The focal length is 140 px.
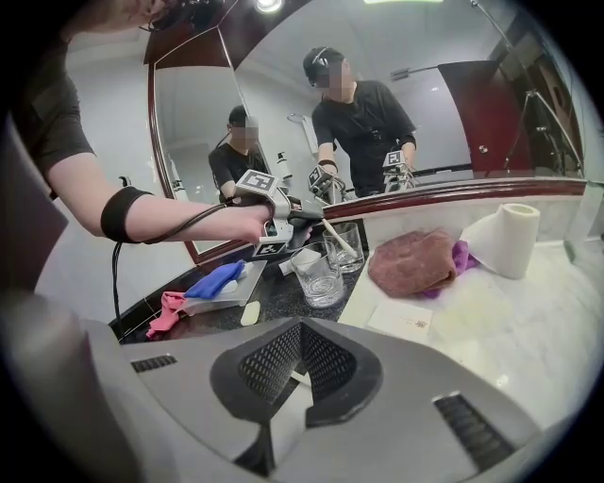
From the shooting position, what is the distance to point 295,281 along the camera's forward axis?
341 mm

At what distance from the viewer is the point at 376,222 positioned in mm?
299

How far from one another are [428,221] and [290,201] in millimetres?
282

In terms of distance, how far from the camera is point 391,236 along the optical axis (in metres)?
0.29

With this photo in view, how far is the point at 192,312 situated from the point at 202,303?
0.335 feet

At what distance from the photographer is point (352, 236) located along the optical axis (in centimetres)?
28.8

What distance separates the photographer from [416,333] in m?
0.12

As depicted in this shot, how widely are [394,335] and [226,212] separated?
0.29m

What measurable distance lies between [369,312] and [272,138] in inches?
40.94

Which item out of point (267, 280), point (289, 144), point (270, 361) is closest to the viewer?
point (270, 361)

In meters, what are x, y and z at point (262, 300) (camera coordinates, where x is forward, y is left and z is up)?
(0.310, 0.096, -0.129)

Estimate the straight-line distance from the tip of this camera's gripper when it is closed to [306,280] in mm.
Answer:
127

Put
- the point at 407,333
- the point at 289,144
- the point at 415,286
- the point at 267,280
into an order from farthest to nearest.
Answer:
the point at 289,144, the point at 267,280, the point at 415,286, the point at 407,333

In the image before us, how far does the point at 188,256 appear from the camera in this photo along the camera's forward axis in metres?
0.45

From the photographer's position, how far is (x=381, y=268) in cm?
24.3

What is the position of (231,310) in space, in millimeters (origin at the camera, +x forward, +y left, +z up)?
(303, 175, -159)

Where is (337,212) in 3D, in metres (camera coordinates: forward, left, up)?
(0.342, -0.082, 0.080)

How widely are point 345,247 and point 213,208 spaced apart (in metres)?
0.26

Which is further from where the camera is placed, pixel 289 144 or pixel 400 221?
pixel 289 144

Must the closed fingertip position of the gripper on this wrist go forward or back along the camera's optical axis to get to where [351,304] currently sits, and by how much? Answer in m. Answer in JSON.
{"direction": "forward", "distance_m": 0.112}

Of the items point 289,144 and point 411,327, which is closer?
point 411,327

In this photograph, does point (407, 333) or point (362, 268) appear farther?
point (362, 268)

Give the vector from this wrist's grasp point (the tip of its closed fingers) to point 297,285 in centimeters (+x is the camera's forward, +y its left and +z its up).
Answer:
(21.7, 0.8, -4.2)

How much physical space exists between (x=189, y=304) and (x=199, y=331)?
0.275 feet

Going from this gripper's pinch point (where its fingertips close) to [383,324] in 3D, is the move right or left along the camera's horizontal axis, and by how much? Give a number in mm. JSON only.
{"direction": "right", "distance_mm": 105}

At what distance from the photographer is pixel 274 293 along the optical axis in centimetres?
32.2

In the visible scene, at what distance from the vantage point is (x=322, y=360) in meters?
0.07
